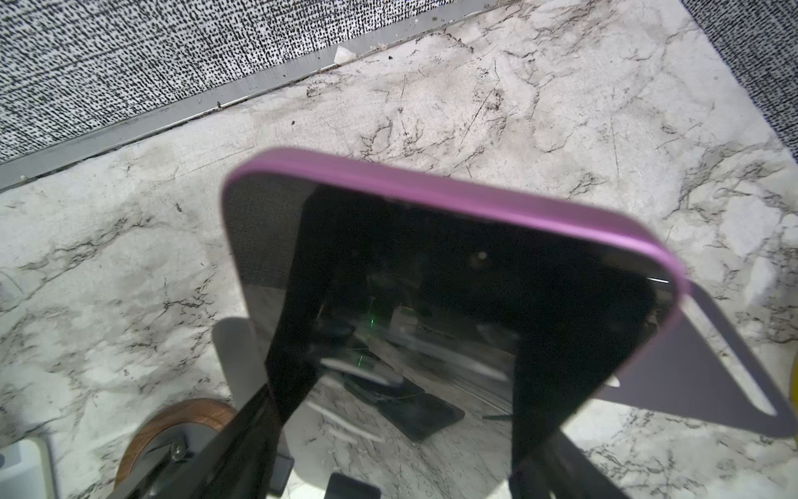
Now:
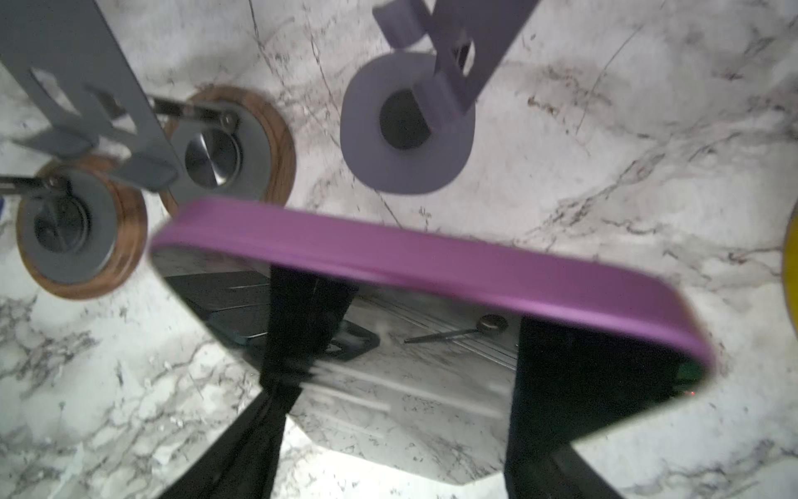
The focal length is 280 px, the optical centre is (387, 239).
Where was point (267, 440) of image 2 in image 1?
on the gripper
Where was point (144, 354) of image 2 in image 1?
out of view
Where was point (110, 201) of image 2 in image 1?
hidden
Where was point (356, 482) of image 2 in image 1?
out of view
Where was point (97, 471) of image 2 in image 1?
out of view
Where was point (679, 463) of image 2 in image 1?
out of view
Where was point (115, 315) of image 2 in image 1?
out of view
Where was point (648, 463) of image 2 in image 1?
out of view
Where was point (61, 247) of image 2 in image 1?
out of view
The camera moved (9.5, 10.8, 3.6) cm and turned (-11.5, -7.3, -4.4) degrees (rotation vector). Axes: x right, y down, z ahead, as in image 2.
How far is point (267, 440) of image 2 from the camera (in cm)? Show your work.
Match in image 1: it moves with the camera, so can't triangulate
Estimated depth: about 8.1 cm
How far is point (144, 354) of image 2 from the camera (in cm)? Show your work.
Match in image 1: out of view, so can't triangulate
Estimated depth: about 18.8 cm
